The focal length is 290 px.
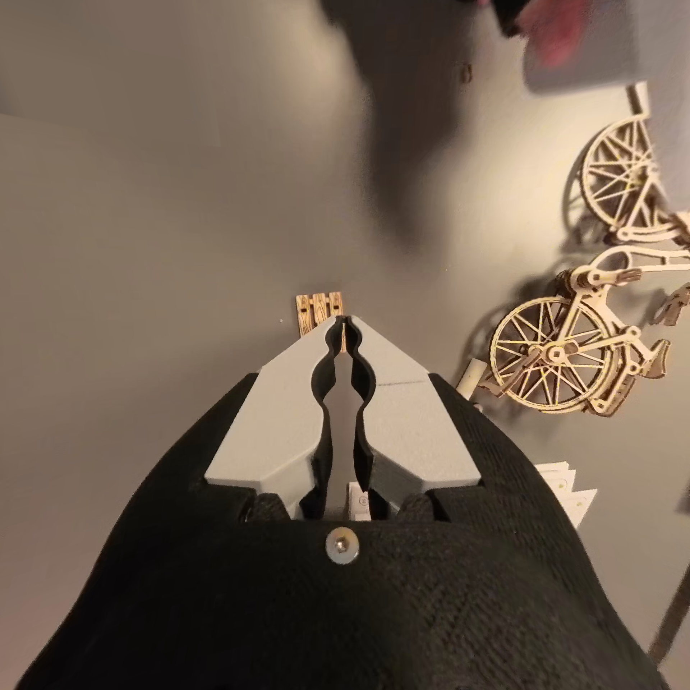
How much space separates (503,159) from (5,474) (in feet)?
1.066

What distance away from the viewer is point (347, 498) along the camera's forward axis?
0.195 metres

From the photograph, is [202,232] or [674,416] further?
[674,416]

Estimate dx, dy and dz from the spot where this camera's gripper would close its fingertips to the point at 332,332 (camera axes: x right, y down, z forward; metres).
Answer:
(-0.005, 0.008, -0.032)

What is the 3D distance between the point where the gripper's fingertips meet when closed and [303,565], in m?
0.117

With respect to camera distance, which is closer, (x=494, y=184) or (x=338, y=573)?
(x=338, y=573)

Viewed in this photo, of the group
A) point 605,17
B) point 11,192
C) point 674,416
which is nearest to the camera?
point 605,17

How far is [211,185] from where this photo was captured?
0.143m

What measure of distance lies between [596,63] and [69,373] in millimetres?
252

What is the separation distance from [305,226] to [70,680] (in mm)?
159

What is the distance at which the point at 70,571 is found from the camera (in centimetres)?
17.6

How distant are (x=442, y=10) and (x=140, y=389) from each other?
0.248 meters

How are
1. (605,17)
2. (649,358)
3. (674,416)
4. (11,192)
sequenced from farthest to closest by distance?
(674,416), (649,358), (11,192), (605,17)

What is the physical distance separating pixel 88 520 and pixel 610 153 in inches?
14.69

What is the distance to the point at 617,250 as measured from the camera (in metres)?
0.163

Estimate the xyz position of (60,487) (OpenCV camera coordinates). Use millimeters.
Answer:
(-162, 81, 164)

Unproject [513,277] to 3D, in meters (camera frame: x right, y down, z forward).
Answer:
(0.103, -0.042, 0.178)

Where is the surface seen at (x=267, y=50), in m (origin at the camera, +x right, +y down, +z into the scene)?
(-0.036, -0.137, 0.135)

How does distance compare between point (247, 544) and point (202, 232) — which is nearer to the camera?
point (247, 544)

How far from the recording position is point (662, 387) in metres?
0.213

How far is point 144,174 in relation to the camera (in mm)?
138

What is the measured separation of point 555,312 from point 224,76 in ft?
0.717

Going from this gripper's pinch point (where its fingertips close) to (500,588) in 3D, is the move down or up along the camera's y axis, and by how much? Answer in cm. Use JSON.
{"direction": "down", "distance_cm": 5.1}

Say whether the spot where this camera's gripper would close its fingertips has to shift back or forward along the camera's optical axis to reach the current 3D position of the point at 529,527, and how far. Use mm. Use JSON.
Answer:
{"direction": "back", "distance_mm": 97}

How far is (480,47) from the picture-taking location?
5.81 inches

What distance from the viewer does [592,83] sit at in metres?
0.092

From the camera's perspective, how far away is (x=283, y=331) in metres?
0.164
